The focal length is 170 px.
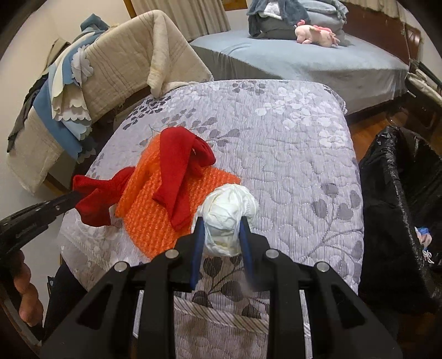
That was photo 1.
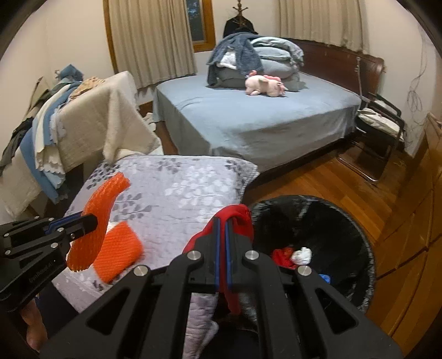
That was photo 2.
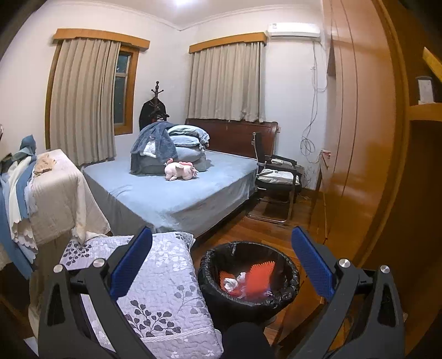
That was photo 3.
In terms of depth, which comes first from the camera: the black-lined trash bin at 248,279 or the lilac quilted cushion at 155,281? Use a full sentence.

Comparing how far the black-lined trash bin at 248,279 and the lilac quilted cushion at 155,281 are from the camera, the nearer is the lilac quilted cushion.

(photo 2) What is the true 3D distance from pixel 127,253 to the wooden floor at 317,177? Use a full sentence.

The straight-line distance between pixel 127,253 and the wooden floor at 317,177 is 123.9 cm.

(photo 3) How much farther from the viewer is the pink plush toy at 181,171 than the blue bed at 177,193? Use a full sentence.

The extra depth of the pink plush toy at 181,171 over the blue bed at 177,193 is 27.8 cm.

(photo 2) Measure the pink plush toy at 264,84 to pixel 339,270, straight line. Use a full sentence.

distance from the pink plush toy at 264,84 to pixel 339,270 is roughly 118.0 cm

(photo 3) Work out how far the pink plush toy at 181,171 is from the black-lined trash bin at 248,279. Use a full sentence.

The direct distance between the pink plush toy at 181,171 and the black-lined trash bin at 248,279 works out to 115.0 cm.

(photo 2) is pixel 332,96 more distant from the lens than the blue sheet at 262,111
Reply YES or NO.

YES

